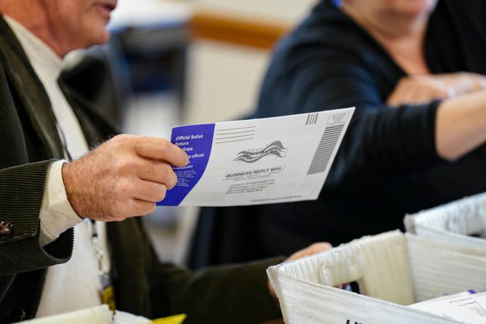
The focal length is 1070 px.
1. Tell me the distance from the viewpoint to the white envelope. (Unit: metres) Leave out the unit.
1.24
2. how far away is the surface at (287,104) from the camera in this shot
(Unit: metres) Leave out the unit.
1.86
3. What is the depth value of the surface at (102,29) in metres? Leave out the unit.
1.53
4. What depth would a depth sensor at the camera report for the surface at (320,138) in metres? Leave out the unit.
1.26
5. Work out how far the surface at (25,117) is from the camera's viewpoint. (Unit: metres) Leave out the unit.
1.39
